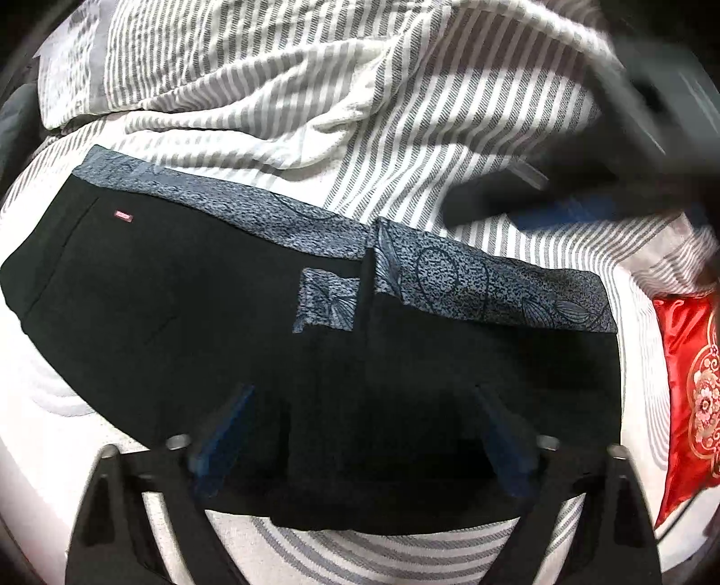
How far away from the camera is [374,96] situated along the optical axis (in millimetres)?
192

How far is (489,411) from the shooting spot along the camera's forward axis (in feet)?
0.289

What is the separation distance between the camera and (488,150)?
21.7 cm

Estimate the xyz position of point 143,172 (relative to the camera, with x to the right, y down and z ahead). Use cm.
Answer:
(-18.9, -11.5, 16.9)

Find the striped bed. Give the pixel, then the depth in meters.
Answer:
(450, 135), 0.214 meters

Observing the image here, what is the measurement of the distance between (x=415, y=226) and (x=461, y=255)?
81mm

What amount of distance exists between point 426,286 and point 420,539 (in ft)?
0.527

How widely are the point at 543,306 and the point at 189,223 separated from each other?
9.56 inches

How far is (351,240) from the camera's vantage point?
0.627 feet

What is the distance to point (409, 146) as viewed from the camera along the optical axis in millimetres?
231

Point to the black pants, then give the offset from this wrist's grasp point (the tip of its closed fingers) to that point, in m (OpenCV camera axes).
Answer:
(180, 324), offset (-0.109, -0.023, 0.015)

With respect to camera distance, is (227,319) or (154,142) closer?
(227,319)

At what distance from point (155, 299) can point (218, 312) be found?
4.7cm

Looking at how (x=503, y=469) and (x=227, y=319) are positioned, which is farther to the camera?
(x=227, y=319)

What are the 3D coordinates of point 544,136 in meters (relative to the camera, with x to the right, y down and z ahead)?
(0.167, -0.154, 0.182)

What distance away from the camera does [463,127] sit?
0.659 ft

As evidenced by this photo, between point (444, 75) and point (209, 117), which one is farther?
point (209, 117)

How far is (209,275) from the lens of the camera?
159mm

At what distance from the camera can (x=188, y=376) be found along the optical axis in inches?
5.44
